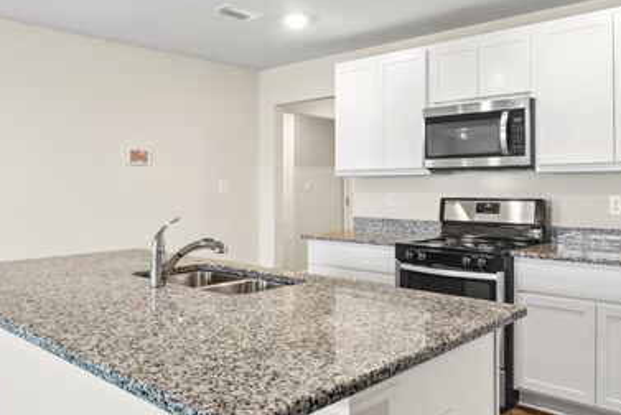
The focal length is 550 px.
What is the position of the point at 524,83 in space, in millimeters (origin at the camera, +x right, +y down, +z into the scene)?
(1238, -717, 3047)

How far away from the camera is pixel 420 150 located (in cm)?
359

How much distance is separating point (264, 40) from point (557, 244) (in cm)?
253

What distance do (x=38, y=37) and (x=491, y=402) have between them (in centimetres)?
377

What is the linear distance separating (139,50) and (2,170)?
1362 mm

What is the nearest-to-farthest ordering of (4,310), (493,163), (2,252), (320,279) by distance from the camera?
(4,310), (320,279), (493,163), (2,252)

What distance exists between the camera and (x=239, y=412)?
0.84 meters

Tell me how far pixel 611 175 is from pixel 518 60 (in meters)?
0.86

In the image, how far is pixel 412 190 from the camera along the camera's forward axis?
4065mm

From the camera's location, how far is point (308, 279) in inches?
80.3

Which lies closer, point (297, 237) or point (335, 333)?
point (335, 333)

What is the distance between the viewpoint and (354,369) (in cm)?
101

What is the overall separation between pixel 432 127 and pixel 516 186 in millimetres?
669

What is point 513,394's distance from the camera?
2.91 m

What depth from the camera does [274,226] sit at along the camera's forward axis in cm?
517

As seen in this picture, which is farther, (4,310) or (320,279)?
(320,279)

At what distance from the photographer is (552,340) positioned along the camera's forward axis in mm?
2720

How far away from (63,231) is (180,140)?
118 centimetres

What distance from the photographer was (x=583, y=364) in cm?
261

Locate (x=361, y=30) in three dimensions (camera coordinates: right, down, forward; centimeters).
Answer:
(37, -125, 381)

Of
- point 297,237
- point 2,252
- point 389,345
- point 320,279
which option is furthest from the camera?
point 297,237

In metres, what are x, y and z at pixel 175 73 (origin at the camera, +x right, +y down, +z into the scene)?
(-1.11, -1.12, 4.64)

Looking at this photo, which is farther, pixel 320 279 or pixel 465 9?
pixel 465 9
